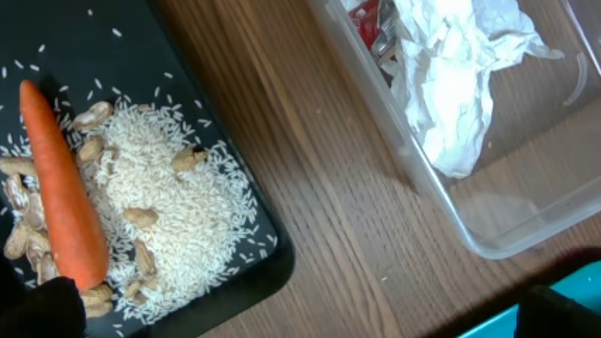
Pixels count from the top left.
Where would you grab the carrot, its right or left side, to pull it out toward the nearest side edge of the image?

Left.

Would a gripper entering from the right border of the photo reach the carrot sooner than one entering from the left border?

No.

